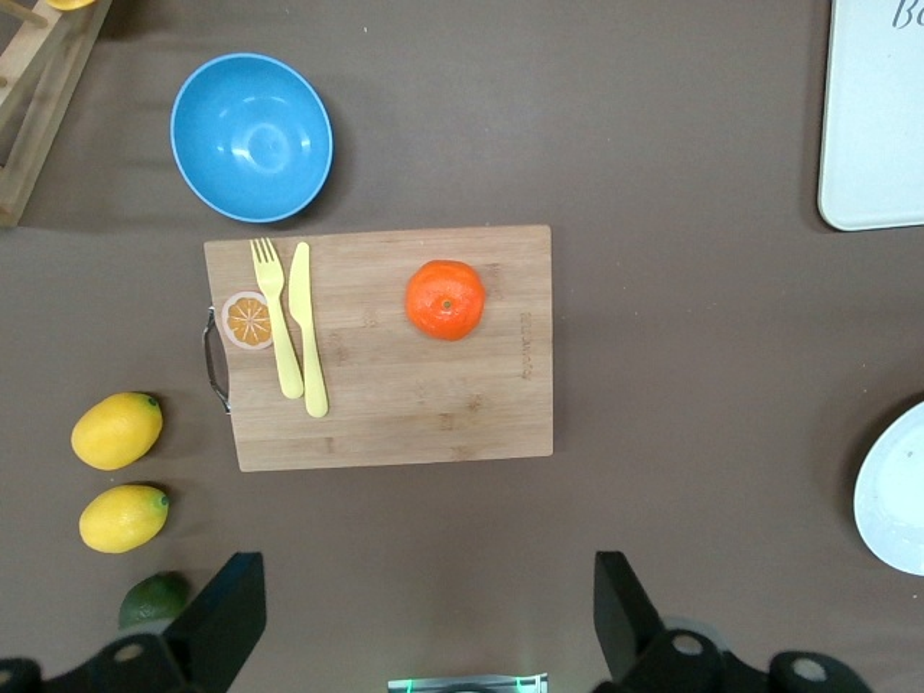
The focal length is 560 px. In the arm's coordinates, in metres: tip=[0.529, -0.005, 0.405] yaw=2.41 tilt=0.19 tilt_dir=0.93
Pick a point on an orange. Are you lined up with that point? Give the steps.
Orange: at (443, 296)
Going straight down, the gripper lands at: (447, 318)
Gap right in the image ≈ -0.003 m
Gap up in the image ≈ 0.019 m
Image right, in the arm's axes = (cos(yaw), sin(yaw)) = (cos(2.41), sin(2.41)) = (-0.744, 0.668)
Image up, in the arm's axes = (-sin(yaw), cos(yaw)) = (-0.668, -0.744)
Move = gap right × image right + gap up × image up = -0.003 × (-0.744, 0.668) + 0.019 × (-0.668, -0.744) = (-0.010, -0.016) m
Target = tip + move = (0.529, -0.005) + (-0.010, -0.016) = (0.519, -0.021) m
Length of the move = √((-0.010)² + (-0.016)²) = 0.019 m
Lined up (within 0.02 m)? 0.019 < 0.02, so yes
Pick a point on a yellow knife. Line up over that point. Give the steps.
Yellow knife: at (299, 275)
Going straight down, the gripper lands at: (447, 318)
Gap right in the image ≈ -0.141 m
Gap up in the image ≈ 0.032 m
Image right, in the arm's axes = (cos(yaw), sin(yaw)) = (cos(2.41), sin(2.41)) = (-0.744, 0.668)
Image up, in the arm's axes = (-sin(yaw), cos(yaw)) = (-0.668, -0.744)
Move = gap right × image right + gap up × image up = -0.141 × (-0.744, 0.668) + 0.032 × (-0.668, -0.744) = (0.084, -0.118) m
Target = tip + move = (0.529, -0.005) + (0.084, -0.118) = (0.613, -0.123) m
Length of the move = √(0.084² + (-0.118)²) = 0.145 m
Lined up before the move (within 0.02 m)? 0.145 ≥ 0.02, so no
